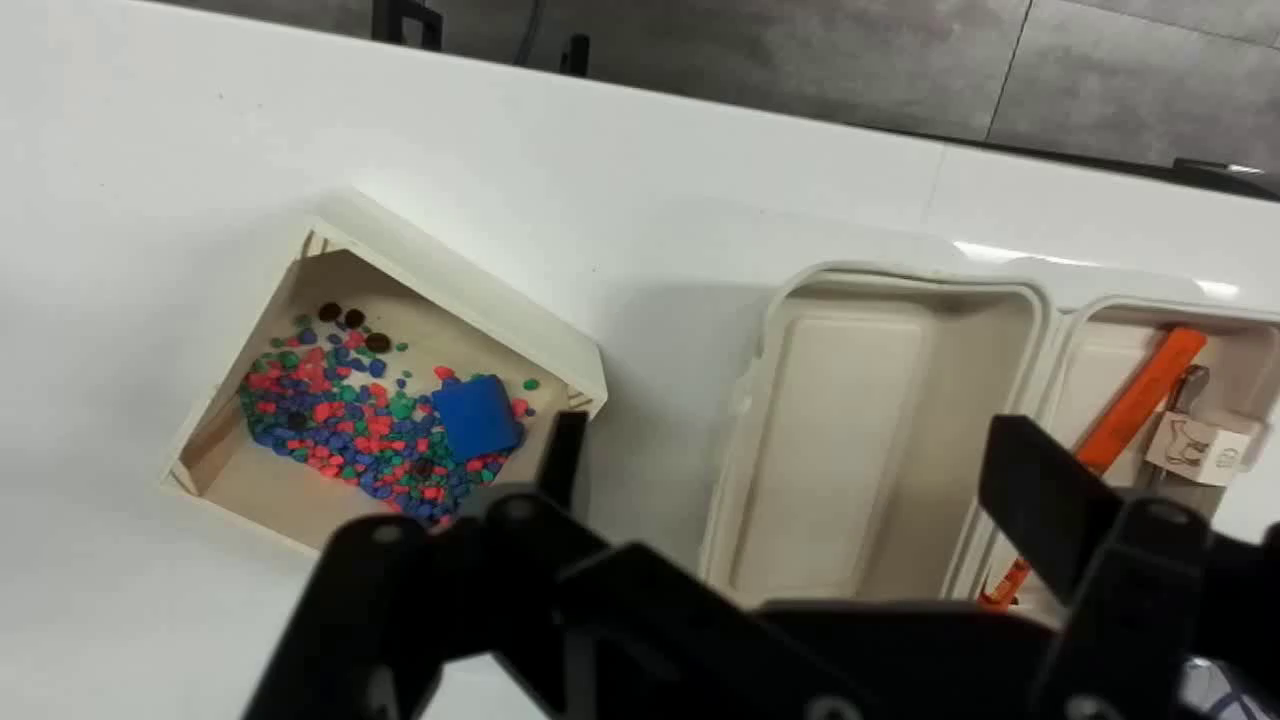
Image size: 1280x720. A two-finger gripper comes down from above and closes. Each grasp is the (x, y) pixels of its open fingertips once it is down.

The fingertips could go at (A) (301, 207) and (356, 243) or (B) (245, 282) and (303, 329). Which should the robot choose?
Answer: B

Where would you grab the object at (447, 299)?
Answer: [[212, 341], [281, 369]]

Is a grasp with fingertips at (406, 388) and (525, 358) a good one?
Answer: No

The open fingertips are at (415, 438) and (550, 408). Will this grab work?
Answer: Yes

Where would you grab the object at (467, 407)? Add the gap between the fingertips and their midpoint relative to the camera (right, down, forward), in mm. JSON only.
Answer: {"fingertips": [[413, 398], [543, 424]], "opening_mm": 63, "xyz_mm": [-80, 23, 354]}

